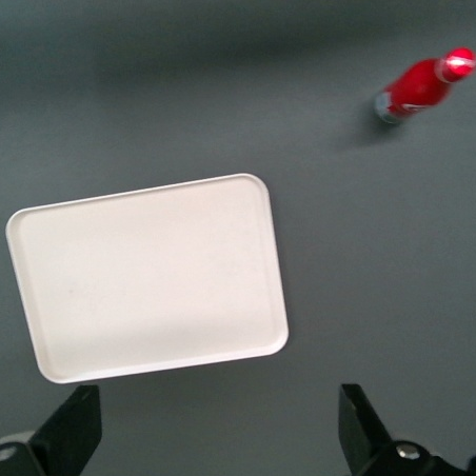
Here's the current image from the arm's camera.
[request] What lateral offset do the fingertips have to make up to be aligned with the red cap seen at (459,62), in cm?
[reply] 21.3 centimetres to the right
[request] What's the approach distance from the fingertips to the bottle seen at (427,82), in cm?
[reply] 29.2 centimetres
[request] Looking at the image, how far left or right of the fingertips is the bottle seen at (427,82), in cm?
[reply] 20.2 centimetres to the right
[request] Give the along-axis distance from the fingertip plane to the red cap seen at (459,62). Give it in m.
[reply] 0.250 metres
